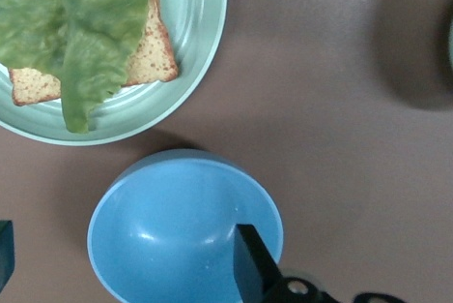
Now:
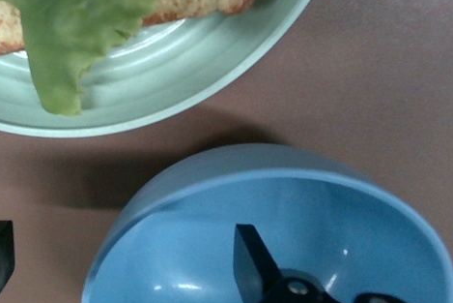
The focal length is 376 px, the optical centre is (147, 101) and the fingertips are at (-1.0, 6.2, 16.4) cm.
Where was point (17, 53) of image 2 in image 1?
[55, 100]
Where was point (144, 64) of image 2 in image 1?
[123, 105]
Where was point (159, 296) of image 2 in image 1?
[132, 240]
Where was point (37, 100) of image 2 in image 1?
[64, 125]
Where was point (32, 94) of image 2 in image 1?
[61, 122]
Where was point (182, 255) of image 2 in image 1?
[144, 215]
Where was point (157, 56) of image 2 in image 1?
[130, 101]
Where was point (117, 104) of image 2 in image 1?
[108, 127]
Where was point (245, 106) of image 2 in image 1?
[177, 129]
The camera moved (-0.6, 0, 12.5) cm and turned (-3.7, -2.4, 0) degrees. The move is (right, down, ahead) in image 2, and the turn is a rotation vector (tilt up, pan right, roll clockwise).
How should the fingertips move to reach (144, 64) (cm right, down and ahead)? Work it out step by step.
Same point in image 1: (123, 105)
Lens distortion: small
Without the rotation = (123, 105) rotated by (3.7, 2.4, 0) degrees = (139, 81)
Parallax in y = 81 − 64 = 17 px
Pixels from centre = 81 − 101 = -20 px
Depth = (focal length × move down − pixels from centre × move ahead) ÷ parallax = (376 × 0 − (-20) × 12.5) ÷ 17 = (0 − (-250)) ÷ 17 = 250 ÷ 17 = 14.7 cm
Right of the camera = (x − centre x) × depth ÷ focal length = (144 − 147) × 14.7 ÷ 376 = -0.1 cm
Down from the camera = (y − centre y) × depth ÷ focal length = (64 − 101) × 14.7 ÷ 376 = -1.4 cm
Offset = (right, down, depth) − fingertips = (-0.1, -1.4, 14.7) − (-1.0, 6.2, 16.4) = (0.9, -7.6, -1.7) cm
Would closing now pinch that exact spot? no
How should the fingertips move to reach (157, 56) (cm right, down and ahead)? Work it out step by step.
Same point in image 1: (130, 101)
Lens distortion: small
Without the rotation = (130, 101) rotated by (3.7, 2.4, 0) degrees = (146, 77)
Parallax in y = 77 − 56 = 21 px
Pixels from centre = 77 − 101 = -24 px
Depth = (focal length × move down − pixels from centre × move ahead) ÷ parallax = (376 × 0 − (-24) × 12.5) ÷ 21 = (0 − (-300)) ÷ 21 = 300 ÷ 21 = 14.3 cm
Right of the camera = (x − centre x) × depth ÷ focal length = (157 − 147) × 14.3 ÷ 376 = 0.4 cm
Down from the camera = (y − centre y) × depth ÷ focal length = (56 − 101) × 14.3 ÷ 376 = -1.7 cm
Offset = (right, down, depth) − fingertips = (0.4, -1.7, 14.3) − (-1.0, 6.2, 16.4) = (1.4, -7.9, -2.1) cm
Would closing now pinch that exact spot? no
